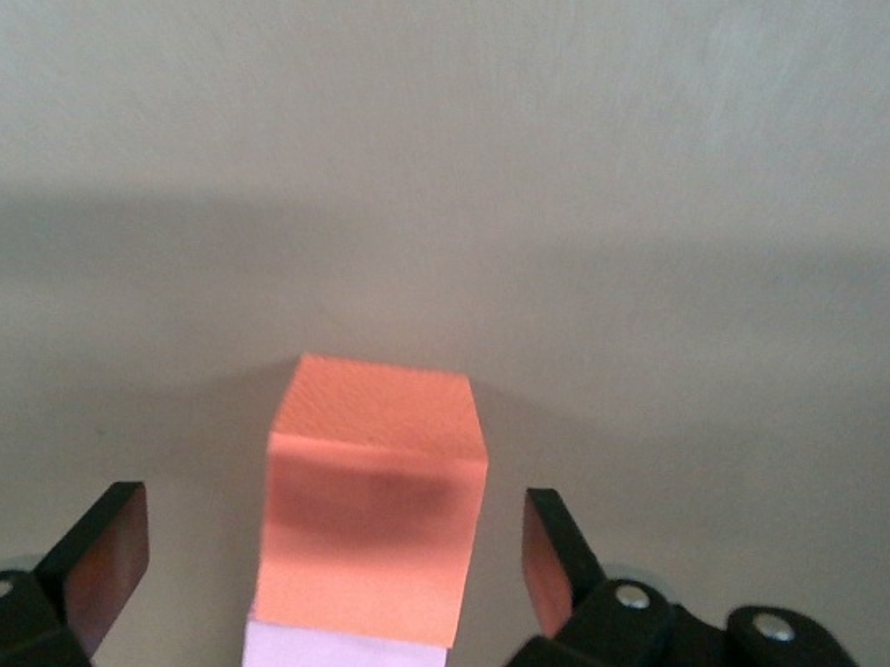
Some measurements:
[request] The orange block at (377, 448), left or right of the fingertips, and how much? Measure in centimeters.
[reply] right by 1.0
[request] Tell me the distance from the camera to the orange block at (377, 448). Measure in centimeters.
[reply] 16.8
[request] How far is the orange block at (377, 448) displaced vertically from the end effector's aim, in the end effector frame? Measure in centimeters.
[reply] up by 1.7
